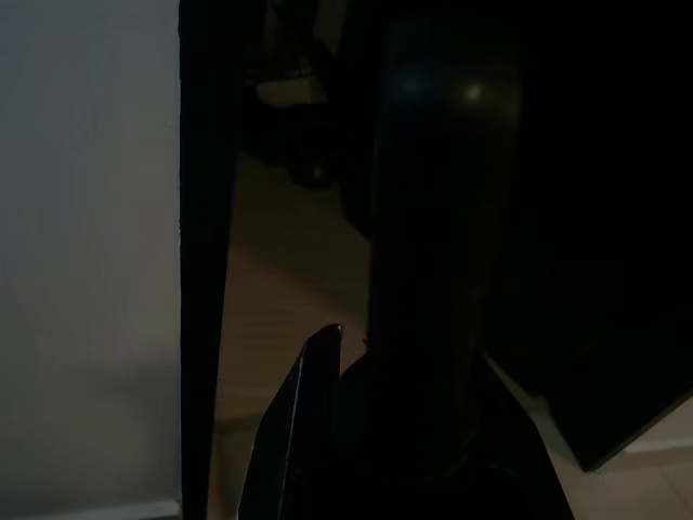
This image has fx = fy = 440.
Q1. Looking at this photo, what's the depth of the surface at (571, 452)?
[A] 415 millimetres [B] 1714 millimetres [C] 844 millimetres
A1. C

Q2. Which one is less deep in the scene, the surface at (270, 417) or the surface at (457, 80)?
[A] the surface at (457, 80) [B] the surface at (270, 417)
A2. A

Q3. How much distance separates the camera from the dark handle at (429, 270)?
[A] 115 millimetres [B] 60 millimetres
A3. B

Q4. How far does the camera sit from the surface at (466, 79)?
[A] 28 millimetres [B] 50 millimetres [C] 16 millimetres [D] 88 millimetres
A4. B

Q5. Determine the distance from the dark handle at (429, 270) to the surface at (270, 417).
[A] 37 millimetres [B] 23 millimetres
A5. A

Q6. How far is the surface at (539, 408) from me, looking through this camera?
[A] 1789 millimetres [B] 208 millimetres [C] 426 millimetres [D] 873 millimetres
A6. D

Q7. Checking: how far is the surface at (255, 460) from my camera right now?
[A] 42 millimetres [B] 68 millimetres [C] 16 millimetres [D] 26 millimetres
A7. B

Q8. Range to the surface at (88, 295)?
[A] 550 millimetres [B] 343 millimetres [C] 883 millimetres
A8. B

